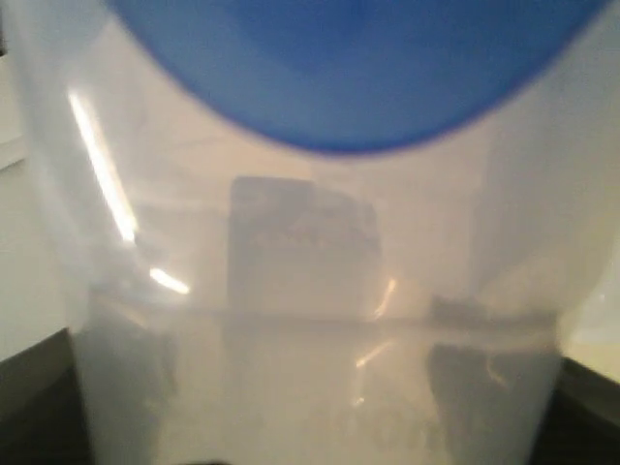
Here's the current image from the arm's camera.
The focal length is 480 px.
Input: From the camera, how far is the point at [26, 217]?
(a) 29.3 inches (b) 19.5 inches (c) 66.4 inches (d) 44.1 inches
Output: (b)
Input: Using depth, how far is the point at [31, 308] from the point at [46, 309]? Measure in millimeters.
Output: 15 millimeters.
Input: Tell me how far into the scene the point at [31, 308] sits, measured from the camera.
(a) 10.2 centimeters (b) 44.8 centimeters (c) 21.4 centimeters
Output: (b)
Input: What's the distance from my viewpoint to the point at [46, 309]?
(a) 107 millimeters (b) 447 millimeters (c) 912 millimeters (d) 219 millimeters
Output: (b)
